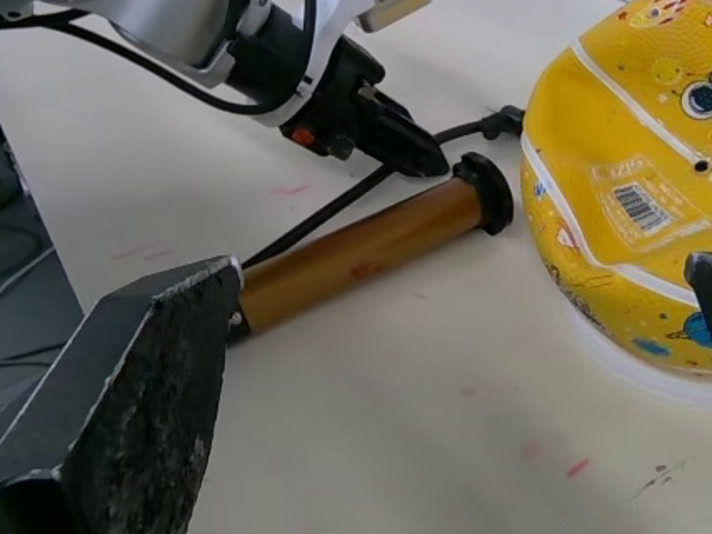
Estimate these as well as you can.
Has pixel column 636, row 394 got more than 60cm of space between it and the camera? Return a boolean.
False

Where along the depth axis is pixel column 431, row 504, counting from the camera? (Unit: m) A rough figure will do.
0.25m.

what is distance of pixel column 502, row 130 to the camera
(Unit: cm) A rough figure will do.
41cm.

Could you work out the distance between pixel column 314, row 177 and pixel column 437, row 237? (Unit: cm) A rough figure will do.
10cm.

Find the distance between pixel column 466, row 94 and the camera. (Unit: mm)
457mm.

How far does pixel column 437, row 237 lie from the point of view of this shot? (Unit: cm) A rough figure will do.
33cm.

